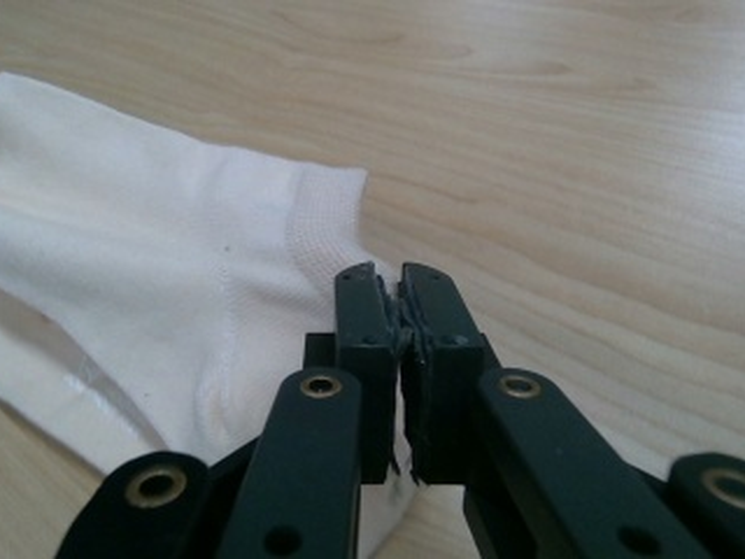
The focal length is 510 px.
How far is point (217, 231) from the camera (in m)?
0.14
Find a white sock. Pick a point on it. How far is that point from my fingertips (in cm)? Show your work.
Where the fingertips would meet: pixel (388, 308), depth ≈ 11.2 cm
White sock: pixel (154, 243), depth ≈ 14.7 cm
Ahead = object depth - fingertip depth = 14.7 - 11.2 = 3.5 cm
Right of the fingertips ≈ -6.5 cm
Down from the fingertips ≈ -1.7 cm
Straight-line distance = sqrt(ahead^2 + right^2 + down^2) = sqrt(3.5^2 + (-6.5)^2 + (-1.7)^2) = 7.6 cm
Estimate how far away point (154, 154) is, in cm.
16.6
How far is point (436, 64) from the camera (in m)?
0.26
